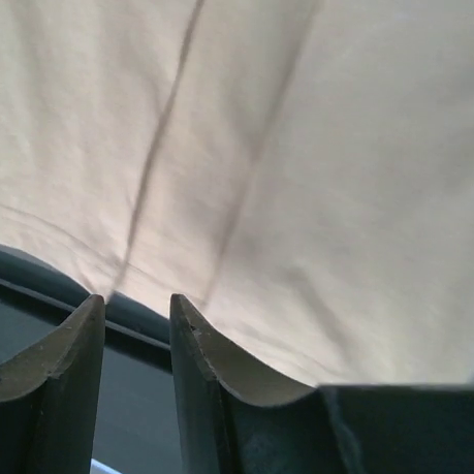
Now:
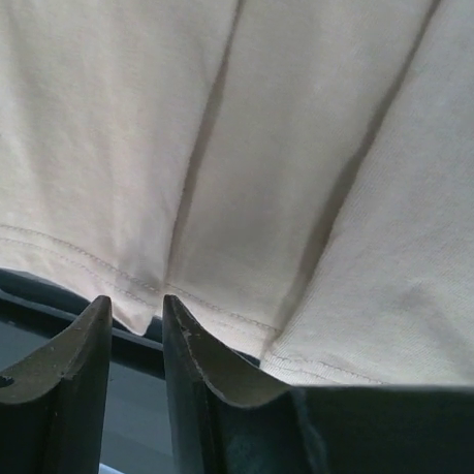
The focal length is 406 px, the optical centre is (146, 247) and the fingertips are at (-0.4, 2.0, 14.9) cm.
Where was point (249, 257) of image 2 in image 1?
[184, 242]
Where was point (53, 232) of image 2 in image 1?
[44, 216]
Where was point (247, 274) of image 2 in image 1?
[183, 255]
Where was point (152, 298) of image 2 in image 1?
[114, 272]
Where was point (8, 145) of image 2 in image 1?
[20, 144]
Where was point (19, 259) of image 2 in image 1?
[15, 237]
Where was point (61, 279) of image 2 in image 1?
[46, 255]
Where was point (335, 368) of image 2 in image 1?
[244, 333]
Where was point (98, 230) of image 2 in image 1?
[78, 216]
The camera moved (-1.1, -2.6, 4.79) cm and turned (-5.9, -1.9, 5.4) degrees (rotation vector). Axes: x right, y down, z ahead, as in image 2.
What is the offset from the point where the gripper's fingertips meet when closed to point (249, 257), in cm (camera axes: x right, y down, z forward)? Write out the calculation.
Match in image 1: (184, 242)
Lens distortion: small
With the camera's turn undone = (184, 242) rotated by (5.9, 1.9, -5.4) degrees = (195, 196)
Shift in y = 196 − 257 = -61 px
Pixels from centre = 196 − 247 = -51 px
Depth = (focal length × move down − pixels from centre × move ahead) ÷ shift = (406 × (-2.6) − (-51) × 4.79) ÷ (-61) = (-1055.6 − (-244.29)) ÷ (-61) = -811.31 ÷ (-61) = 13.3 cm
Right of the camera = (x − centre x) × depth ÷ focal length = (249 − 146) × 13.3 ÷ 406 = 3.4 cm
Down from the camera = (y − centre y) × depth ÷ focal length = (257 − 247) × 13.3 ÷ 406 = 0.3 cm
Offset = (right, down, depth) − fingertips = (3.4, 0.3, 13.3) − (-0.4, 2.0, 14.9) = (3.8, -1.7, -1.6) cm
If I closed now, would that point be between the fingertips? no
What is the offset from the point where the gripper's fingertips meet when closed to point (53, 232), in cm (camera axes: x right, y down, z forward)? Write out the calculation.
Match in image 1: (44, 216)
Lens distortion: small
With the camera's turn undone = (44, 216) rotated by (5.9, 1.9, -5.4) degrees = (53, 183)
Shift in y = 183 − 232 = -49 px
Pixels from centre = 183 − 247 = -64 px
Depth = (focal length × move down − pixels from centre × move ahead) ÷ shift = (406 × (-2.6) − (-64) × 4.79) ÷ (-49) = (-1055.6 − (-306.56)) ÷ (-49) = -749.04 ÷ (-49) = 15.3 cm
Right of the camera = (x − centre x) × depth ÷ focal length = (53 − 146) × 15.3 ÷ 406 = -3.5 cm
Down from the camera = (y − centre y) × depth ÷ focal length = (232 − 247) × 15.3 ÷ 406 = -0.6 cm
Offset = (right, down, depth) − fingertips = (-3.5, -0.6, 15.3) − (-0.4, 2.0, 14.9) = (-3.1, -2.6, 0.4) cm
If I closed now, would that point be between the fingertips? no
